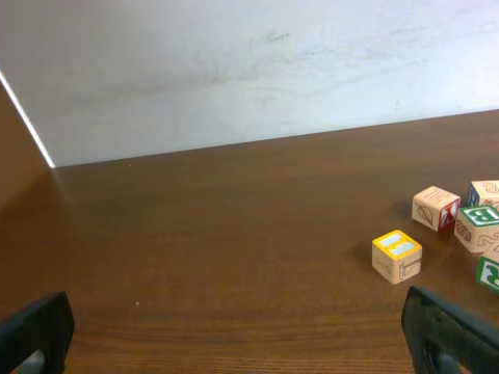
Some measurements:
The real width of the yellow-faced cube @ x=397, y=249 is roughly 1.7 inches.
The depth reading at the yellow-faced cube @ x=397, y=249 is 11.4 inches.
